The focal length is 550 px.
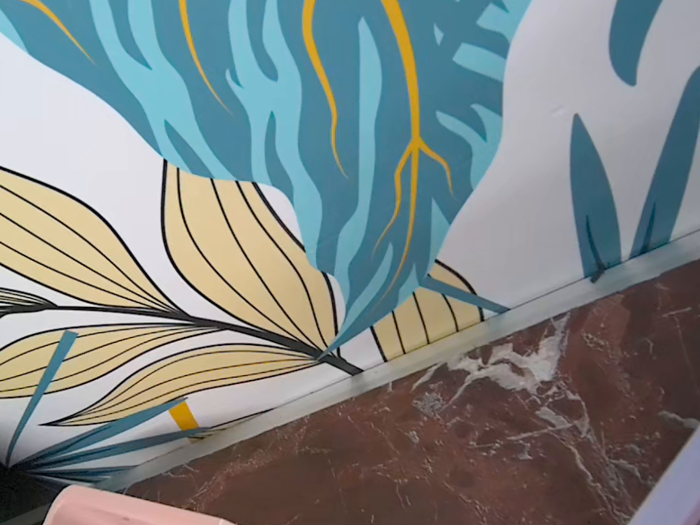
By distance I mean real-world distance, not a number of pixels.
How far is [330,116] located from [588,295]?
19.3 cm

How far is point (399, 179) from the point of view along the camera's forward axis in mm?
327

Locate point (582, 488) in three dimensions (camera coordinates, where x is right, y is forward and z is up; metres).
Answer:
(0.114, 0.299, -0.109)

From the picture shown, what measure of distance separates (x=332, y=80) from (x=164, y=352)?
0.740 feet

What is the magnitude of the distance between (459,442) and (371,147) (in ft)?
0.561

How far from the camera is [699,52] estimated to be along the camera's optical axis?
0.308 m

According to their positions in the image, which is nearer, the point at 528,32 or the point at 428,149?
the point at 528,32

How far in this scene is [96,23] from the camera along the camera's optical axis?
248mm

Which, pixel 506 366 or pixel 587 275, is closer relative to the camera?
pixel 506 366

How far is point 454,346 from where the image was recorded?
397mm

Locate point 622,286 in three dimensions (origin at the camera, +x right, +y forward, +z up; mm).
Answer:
(153, 360, -16)

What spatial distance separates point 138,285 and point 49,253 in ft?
0.198

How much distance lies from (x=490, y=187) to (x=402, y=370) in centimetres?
13.7

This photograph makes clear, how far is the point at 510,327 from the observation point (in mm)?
379

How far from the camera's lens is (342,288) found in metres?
0.375

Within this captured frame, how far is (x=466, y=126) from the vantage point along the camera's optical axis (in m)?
0.313

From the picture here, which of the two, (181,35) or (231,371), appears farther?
(231,371)

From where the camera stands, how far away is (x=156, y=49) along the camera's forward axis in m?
0.260

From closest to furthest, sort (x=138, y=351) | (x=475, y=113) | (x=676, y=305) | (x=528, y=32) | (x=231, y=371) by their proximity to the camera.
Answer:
(x=528, y=32), (x=475, y=113), (x=676, y=305), (x=138, y=351), (x=231, y=371)

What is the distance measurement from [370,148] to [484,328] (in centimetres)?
15.4

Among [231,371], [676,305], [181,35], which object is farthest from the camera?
[231,371]

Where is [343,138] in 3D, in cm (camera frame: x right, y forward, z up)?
(-0.6, 30.7, 6.1)

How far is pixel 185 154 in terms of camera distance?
11.67 inches
